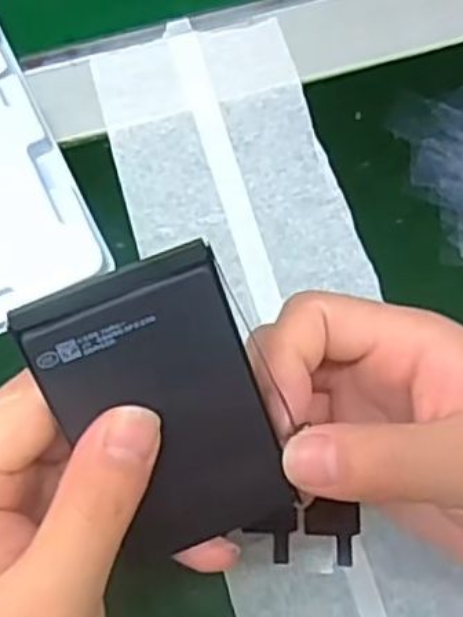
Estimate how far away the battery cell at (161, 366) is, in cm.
20.6
